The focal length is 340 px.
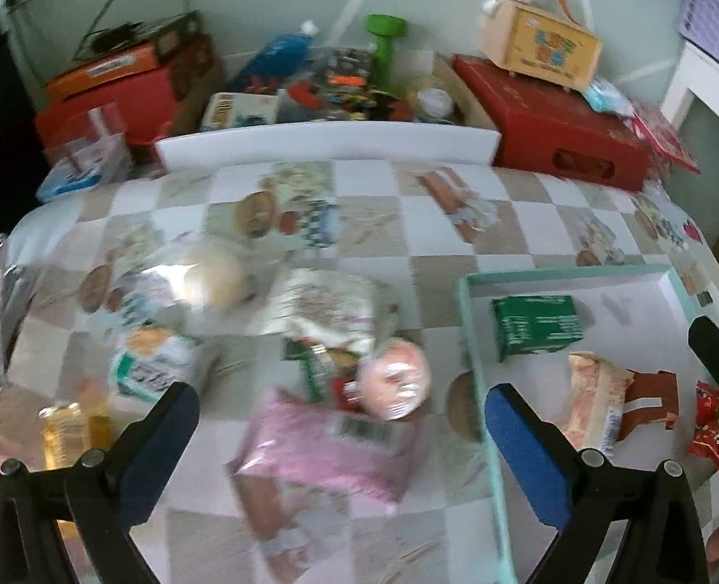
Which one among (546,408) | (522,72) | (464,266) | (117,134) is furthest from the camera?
(522,72)

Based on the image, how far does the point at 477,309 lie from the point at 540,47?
0.503 metres

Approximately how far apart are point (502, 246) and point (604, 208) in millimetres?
194

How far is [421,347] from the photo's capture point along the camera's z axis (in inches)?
9.73

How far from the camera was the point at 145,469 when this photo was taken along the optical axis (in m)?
0.064

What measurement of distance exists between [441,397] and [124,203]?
361mm

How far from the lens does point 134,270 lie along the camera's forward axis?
0.264 meters

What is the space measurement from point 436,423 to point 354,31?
62.0 cm

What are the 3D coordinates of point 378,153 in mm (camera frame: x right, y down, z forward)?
(22, -157, 363)

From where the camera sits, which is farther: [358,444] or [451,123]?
[451,123]

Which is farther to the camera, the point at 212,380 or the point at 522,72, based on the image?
the point at 522,72

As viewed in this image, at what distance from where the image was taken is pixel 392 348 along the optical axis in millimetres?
203

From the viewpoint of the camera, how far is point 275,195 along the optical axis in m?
0.306

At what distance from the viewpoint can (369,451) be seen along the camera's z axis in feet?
0.567

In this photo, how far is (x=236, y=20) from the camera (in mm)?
435

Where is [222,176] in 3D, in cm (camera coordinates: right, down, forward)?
(-14.1, -12.1, 31.8)

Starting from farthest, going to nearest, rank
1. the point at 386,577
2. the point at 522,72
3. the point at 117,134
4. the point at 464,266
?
the point at 522,72, the point at 117,134, the point at 464,266, the point at 386,577

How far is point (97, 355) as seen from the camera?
218 mm

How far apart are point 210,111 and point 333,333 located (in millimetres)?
388

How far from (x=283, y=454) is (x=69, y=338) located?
228mm

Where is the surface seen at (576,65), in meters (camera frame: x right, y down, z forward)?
(0.403, -0.408, 0.422)

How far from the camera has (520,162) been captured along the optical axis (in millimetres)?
421
